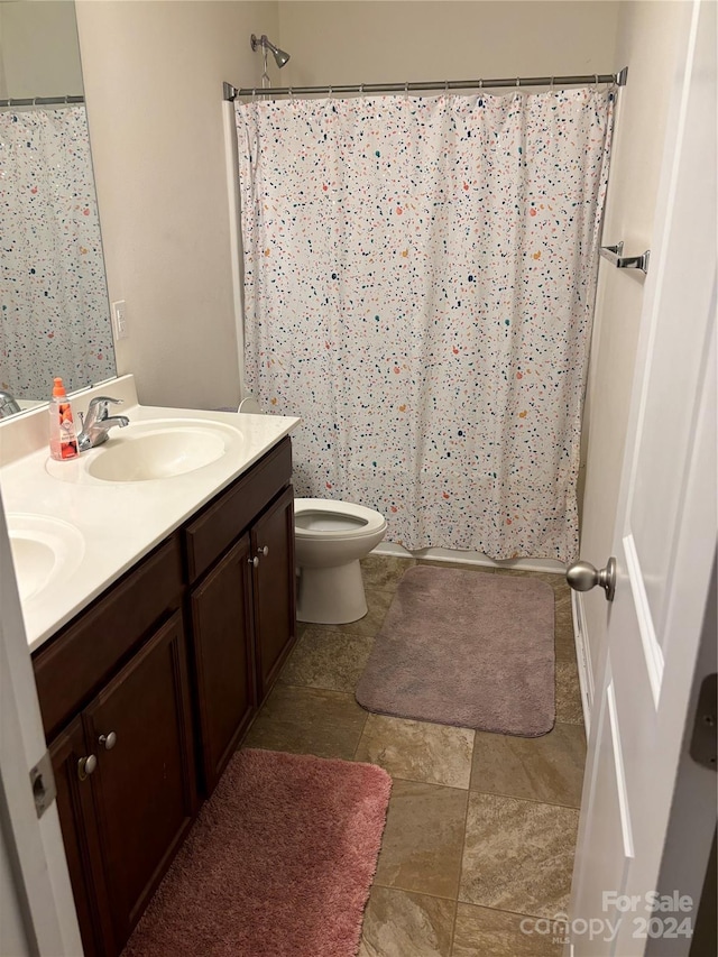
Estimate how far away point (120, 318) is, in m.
2.254
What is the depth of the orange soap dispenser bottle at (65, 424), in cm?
187.3
